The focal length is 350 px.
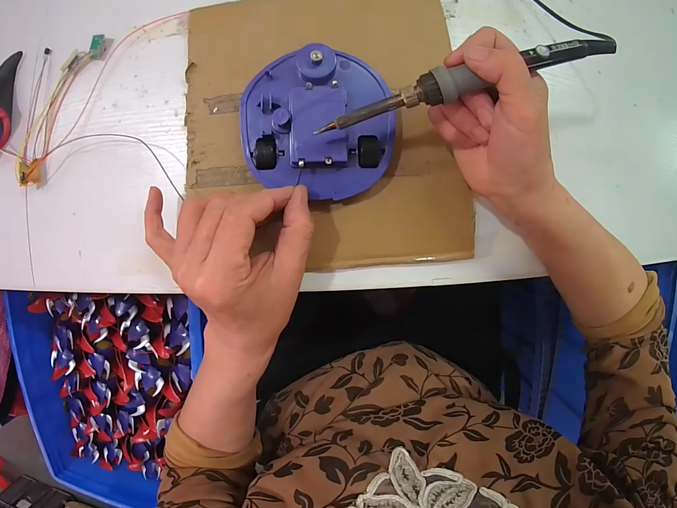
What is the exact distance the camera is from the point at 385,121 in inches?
9.02

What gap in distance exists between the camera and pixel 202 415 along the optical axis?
25.1cm

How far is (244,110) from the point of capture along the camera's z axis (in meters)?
0.219

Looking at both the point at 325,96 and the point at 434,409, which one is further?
the point at 434,409

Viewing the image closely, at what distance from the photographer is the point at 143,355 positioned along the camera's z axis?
1.694 ft

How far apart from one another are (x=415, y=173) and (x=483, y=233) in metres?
0.076

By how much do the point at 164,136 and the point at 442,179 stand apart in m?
0.219

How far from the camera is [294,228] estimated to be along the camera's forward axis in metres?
0.210

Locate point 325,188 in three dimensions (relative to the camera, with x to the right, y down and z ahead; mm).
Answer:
(-8, -44, 232)

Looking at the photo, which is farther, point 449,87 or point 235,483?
point 235,483

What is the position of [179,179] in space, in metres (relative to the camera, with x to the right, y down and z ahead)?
(-0.121, -0.058, 0.243)

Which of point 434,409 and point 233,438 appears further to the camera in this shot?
point 434,409

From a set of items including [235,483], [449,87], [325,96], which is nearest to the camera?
[449,87]

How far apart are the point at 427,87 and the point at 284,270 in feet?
0.451

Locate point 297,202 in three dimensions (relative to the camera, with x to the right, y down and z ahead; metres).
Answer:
(-0.025, -0.032, 0.210)

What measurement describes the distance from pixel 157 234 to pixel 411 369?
10.76 inches

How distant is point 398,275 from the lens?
0.264 meters

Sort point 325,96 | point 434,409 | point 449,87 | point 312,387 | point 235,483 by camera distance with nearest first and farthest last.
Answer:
point 449,87 < point 325,96 < point 235,483 < point 434,409 < point 312,387

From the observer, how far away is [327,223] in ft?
0.823

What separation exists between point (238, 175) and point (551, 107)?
28.2cm

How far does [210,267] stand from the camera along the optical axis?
179 mm

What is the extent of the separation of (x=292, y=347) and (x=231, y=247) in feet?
1.102

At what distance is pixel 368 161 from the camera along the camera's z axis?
23.2 centimetres
